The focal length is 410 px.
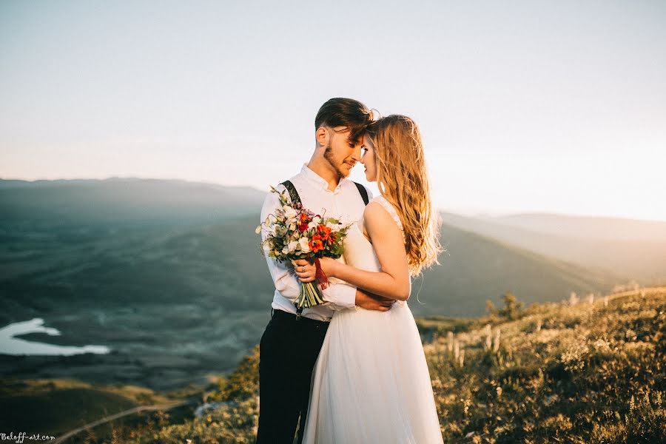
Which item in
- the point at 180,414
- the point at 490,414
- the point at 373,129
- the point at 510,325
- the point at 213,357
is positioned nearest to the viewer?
the point at 373,129

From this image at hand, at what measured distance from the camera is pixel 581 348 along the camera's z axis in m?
5.97

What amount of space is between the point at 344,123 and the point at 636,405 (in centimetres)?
433

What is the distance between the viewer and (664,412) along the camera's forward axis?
13.5ft

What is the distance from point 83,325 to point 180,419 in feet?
199

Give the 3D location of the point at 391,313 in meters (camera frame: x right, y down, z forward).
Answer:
(0.49, 0.77, 3.50)

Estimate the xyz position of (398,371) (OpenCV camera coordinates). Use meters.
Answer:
(0.54, 1.23, 3.38)

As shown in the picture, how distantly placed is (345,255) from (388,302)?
1.76ft

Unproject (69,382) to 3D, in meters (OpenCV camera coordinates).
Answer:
(-26.58, 16.19, 41.72)

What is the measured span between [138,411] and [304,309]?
3444cm

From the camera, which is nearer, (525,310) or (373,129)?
(373,129)

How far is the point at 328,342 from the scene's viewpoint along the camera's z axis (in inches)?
138

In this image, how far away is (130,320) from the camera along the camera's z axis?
75.4m

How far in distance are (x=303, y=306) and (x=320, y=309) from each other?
1.12ft

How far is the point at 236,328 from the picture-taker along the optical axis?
74000mm

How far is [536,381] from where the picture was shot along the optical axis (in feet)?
18.8

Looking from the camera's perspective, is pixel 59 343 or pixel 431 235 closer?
pixel 431 235

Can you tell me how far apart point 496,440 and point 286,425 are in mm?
2707

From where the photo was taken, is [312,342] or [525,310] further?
[525,310]

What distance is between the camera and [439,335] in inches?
792

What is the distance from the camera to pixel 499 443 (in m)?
4.77

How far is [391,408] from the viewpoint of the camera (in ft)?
10.6

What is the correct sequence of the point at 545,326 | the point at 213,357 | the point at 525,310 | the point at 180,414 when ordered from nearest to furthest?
the point at 545,326 < the point at 525,310 < the point at 180,414 < the point at 213,357
